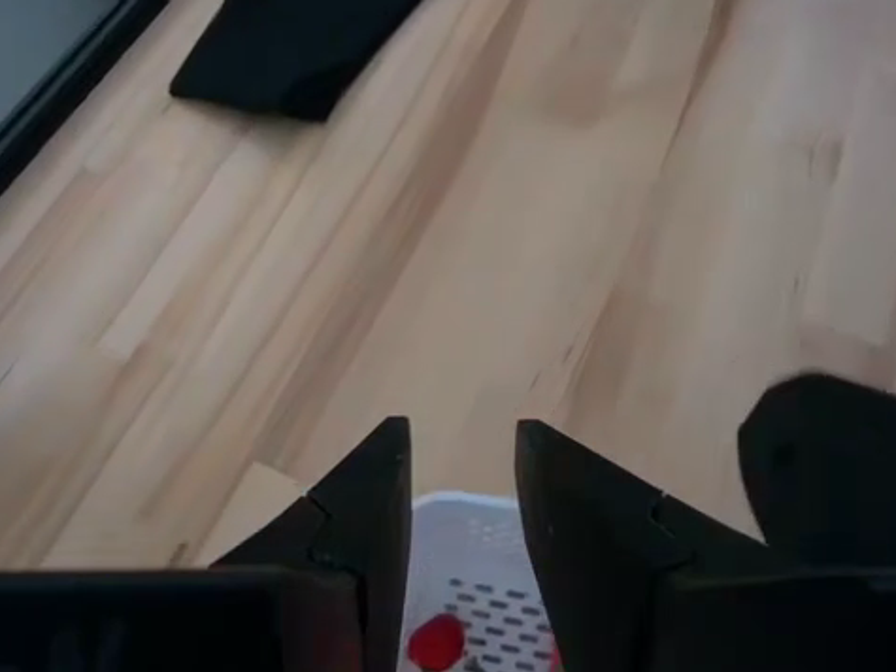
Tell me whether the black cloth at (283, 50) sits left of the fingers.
yes

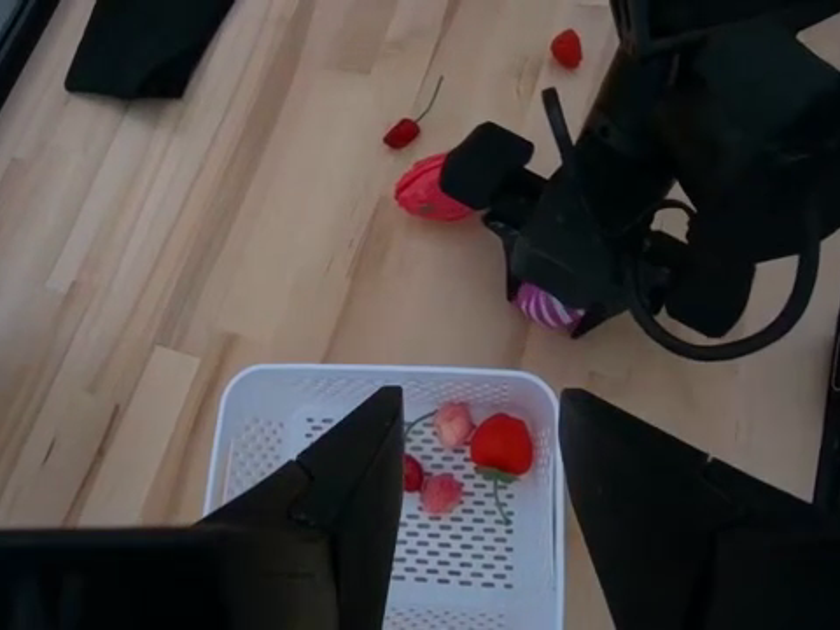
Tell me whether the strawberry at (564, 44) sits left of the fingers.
no

